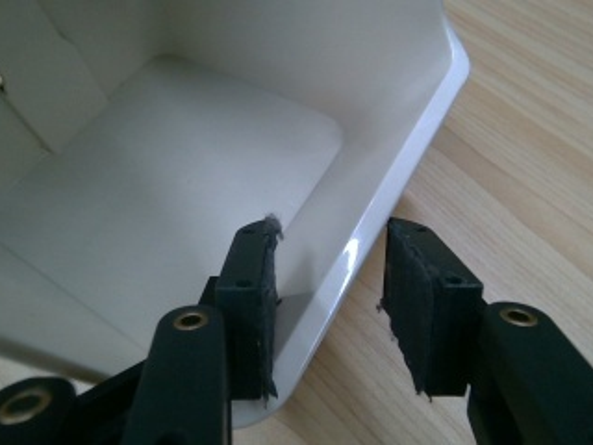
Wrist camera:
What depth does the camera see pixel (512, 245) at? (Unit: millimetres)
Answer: 159
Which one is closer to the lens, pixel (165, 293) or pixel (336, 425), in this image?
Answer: pixel (336, 425)
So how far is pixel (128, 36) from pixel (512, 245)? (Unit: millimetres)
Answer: 203
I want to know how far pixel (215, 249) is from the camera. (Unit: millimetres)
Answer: 165
